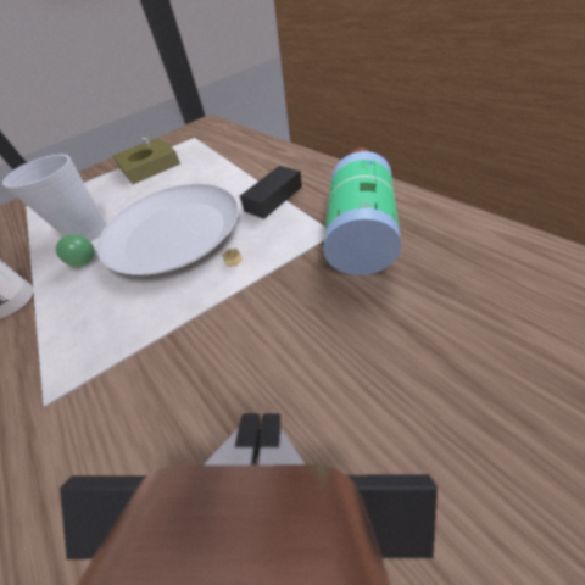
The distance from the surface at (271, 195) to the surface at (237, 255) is 9.8 cm.
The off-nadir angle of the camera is 40°.
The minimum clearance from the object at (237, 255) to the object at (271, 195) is 6.7 cm.
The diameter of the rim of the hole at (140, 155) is 4.6 cm.
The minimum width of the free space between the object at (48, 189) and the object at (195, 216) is 2.2 cm.
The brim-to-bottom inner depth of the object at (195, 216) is 1.7 cm.
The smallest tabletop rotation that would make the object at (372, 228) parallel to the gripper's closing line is 80°.
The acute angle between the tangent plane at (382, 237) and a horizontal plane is 90°.
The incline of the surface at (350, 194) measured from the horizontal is 20°.
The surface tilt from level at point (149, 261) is 1°.
